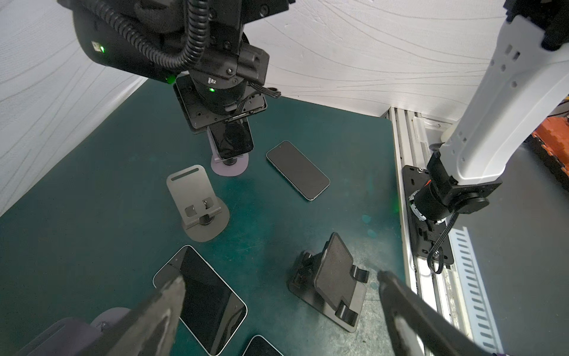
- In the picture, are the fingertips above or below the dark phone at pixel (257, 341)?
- above
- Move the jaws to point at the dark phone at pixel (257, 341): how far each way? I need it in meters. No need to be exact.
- 0.03 meters to the left, 0.24 meters down
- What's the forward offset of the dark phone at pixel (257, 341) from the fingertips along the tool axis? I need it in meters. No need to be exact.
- 0.09 meters
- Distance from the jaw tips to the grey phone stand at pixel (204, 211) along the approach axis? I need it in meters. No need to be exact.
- 0.20 meters
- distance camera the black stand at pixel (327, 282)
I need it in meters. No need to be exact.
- 0.24 meters
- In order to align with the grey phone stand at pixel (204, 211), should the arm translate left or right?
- left
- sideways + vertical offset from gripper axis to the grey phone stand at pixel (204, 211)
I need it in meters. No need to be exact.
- 0.12 meters to the left, 0.11 meters down
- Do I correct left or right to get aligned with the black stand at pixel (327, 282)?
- right
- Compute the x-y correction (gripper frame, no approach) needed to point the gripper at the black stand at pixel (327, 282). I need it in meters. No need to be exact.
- 0.05 meters to the right, 0.13 meters down
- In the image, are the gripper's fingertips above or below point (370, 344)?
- above
